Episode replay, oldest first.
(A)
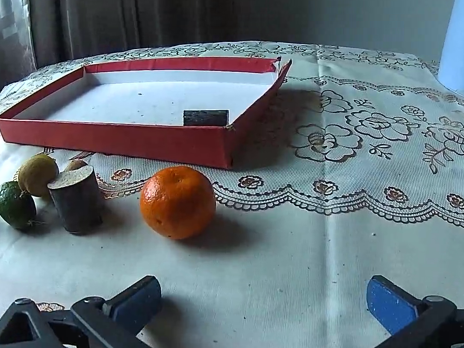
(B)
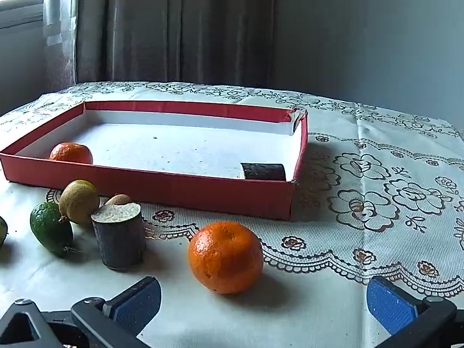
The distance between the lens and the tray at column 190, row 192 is 0.244 m.
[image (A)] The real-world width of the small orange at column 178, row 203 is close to 0.042 m.
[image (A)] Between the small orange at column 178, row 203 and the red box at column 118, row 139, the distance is 0.117 m.
